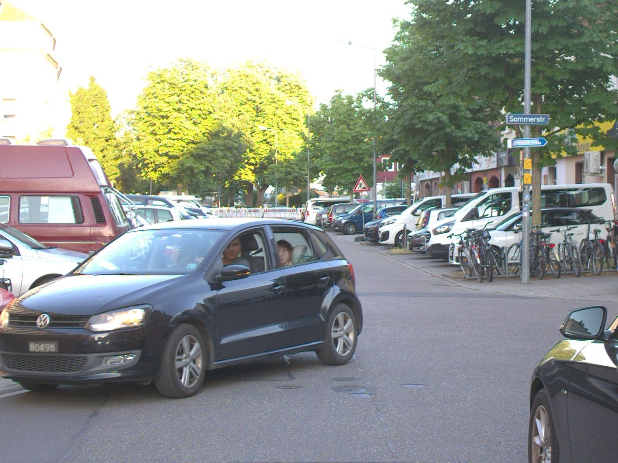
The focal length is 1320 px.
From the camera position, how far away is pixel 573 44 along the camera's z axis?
1075 inches

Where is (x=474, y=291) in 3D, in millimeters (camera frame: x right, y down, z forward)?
(2975, 1079, 23742)

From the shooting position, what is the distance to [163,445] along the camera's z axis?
8.44 m

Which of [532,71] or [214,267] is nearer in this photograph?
[214,267]

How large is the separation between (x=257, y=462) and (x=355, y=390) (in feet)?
10.8

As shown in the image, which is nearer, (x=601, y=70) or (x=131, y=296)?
(x=131, y=296)

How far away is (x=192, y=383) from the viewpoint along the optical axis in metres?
10.4

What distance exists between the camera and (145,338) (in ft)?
33.4

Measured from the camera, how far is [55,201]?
21305mm

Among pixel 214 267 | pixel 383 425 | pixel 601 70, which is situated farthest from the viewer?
pixel 601 70

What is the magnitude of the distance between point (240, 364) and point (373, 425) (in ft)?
7.14

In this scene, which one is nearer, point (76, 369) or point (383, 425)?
point (383, 425)

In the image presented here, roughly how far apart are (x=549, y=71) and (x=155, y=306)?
1954 centimetres

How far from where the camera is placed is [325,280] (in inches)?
473

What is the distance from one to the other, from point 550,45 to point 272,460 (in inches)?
814

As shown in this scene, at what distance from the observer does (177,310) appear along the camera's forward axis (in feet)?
33.8

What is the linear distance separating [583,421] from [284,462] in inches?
97.6

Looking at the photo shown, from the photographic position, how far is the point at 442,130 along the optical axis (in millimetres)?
44766

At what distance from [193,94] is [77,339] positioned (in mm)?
65624

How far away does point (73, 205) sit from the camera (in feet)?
65.6

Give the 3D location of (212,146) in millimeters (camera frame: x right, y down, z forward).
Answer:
(-5407, -4728, 74390)

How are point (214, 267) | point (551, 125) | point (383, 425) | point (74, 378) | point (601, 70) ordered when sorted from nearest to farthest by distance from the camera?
point (383, 425) < point (74, 378) < point (214, 267) < point (551, 125) < point (601, 70)

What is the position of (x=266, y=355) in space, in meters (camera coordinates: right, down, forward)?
(-0.36, 1.05, 11.25)
